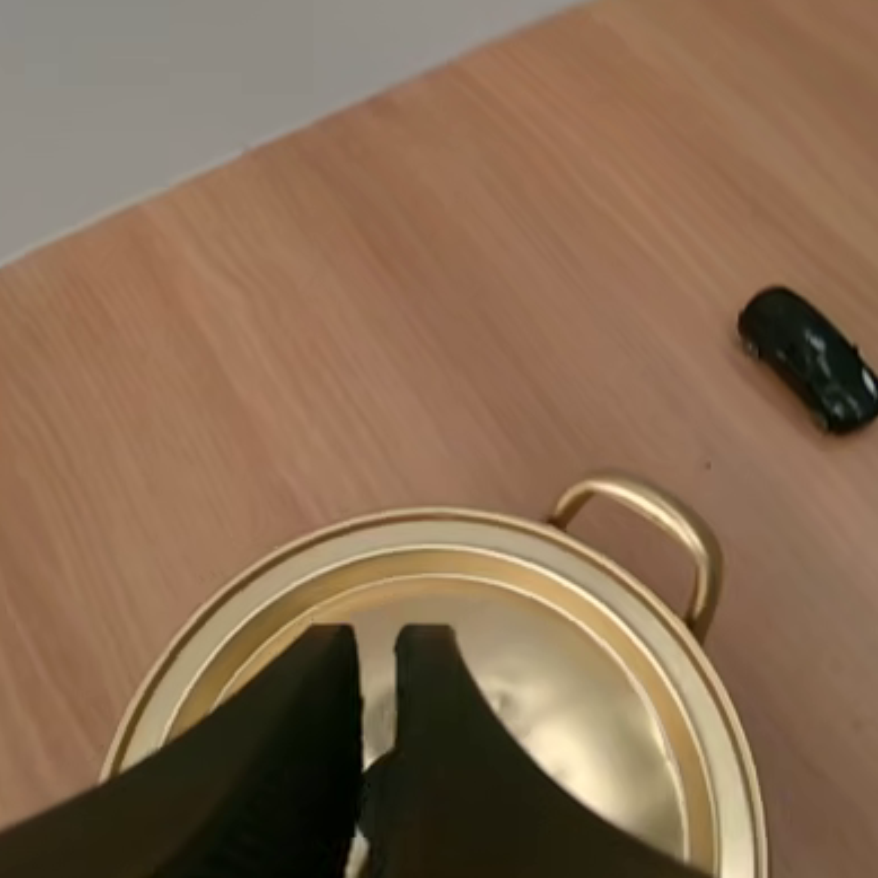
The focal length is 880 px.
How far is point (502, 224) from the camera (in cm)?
40.6
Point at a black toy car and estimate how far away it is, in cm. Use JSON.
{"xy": [786, 332], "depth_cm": 34.4}
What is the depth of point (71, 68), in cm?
36.3
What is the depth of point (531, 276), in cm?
39.0
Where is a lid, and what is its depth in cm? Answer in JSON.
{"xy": [590, 671], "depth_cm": 24.3}
